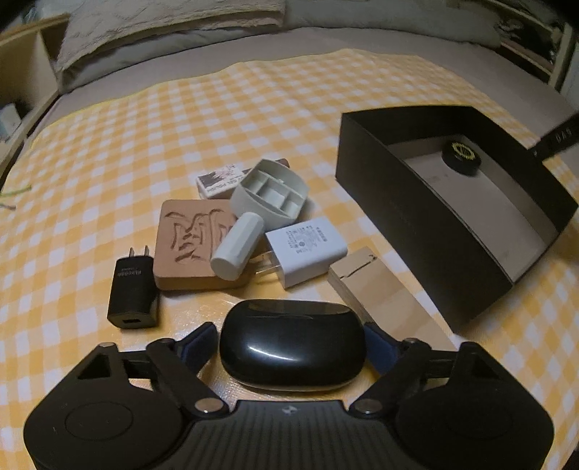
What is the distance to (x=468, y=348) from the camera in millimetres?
85

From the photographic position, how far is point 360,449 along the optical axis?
4.7 cm

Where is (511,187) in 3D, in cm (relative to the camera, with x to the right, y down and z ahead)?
(25.4, -9.1, 22.2)

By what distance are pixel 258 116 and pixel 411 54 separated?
0.57 m

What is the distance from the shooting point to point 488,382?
6.0 cm

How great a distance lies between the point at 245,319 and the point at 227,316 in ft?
0.04

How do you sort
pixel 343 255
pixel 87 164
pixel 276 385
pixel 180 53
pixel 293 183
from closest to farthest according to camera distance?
pixel 276 385 → pixel 343 255 → pixel 293 183 → pixel 87 164 → pixel 180 53

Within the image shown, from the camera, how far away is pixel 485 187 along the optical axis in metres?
0.23

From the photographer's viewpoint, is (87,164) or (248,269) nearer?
(248,269)

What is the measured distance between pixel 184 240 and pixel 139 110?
33.3cm

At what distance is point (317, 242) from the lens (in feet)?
0.57

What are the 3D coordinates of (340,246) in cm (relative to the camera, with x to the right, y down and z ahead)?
(3.3, -1.4, 17.3)

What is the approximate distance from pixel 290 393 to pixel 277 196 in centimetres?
13.6

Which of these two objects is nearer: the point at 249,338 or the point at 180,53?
the point at 249,338

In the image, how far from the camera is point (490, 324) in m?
0.16

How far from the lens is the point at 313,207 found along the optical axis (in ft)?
0.72

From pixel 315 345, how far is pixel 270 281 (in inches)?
2.70

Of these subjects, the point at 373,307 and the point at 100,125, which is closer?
the point at 373,307

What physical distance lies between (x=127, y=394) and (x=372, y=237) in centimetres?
19.1

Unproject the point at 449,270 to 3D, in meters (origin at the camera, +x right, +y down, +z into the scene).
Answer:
(0.098, 0.002, 0.145)

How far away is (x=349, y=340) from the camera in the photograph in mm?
125

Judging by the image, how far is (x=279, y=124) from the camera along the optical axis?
0.30 m

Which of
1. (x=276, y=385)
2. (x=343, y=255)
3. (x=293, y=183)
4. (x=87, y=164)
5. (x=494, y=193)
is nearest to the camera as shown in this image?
(x=276, y=385)
